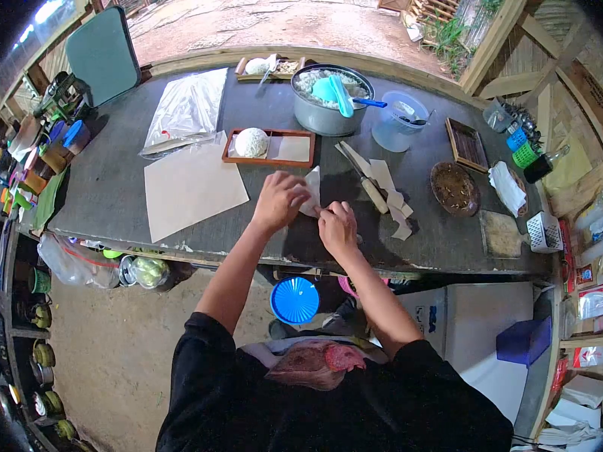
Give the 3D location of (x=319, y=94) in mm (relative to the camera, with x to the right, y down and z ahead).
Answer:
(46, -366, 569)

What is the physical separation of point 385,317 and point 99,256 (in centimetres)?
190.8

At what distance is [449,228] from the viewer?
1.865 feet

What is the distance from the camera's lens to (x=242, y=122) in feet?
2.18

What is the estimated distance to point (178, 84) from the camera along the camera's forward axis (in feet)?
2.38

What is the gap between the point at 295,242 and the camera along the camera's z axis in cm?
53.8

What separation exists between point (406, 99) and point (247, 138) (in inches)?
19.52

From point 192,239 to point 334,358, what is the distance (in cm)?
42.3

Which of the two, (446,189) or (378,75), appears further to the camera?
(378,75)

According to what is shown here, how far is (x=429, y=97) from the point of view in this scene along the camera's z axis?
786 mm

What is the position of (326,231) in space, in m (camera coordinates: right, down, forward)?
(0.052, 0.011, 0.488)

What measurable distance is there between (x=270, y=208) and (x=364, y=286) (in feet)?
0.78

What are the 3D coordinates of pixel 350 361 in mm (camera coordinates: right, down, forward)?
(78, 217, 321)

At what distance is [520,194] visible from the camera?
62.7 cm

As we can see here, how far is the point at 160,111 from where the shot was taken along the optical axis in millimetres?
676

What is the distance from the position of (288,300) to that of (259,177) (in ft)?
2.62

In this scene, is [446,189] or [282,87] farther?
[282,87]

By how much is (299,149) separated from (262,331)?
1131mm

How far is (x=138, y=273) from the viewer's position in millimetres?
1121

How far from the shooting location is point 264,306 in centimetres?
138.6
